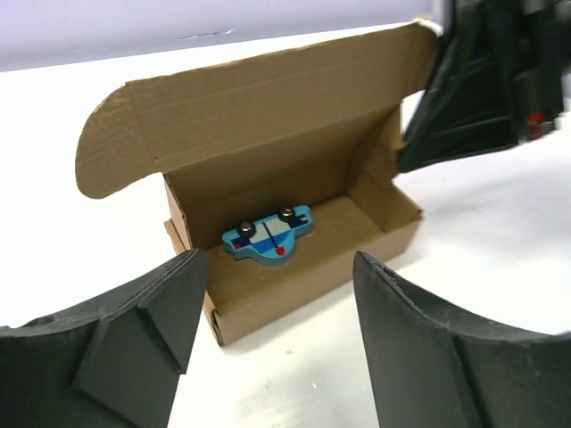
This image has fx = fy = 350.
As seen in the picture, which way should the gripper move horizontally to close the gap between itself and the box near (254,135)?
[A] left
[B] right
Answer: [A]
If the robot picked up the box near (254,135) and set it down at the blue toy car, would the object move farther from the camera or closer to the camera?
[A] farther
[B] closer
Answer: [A]
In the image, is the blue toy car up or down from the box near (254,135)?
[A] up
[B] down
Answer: [B]
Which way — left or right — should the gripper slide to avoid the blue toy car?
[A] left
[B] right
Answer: [B]
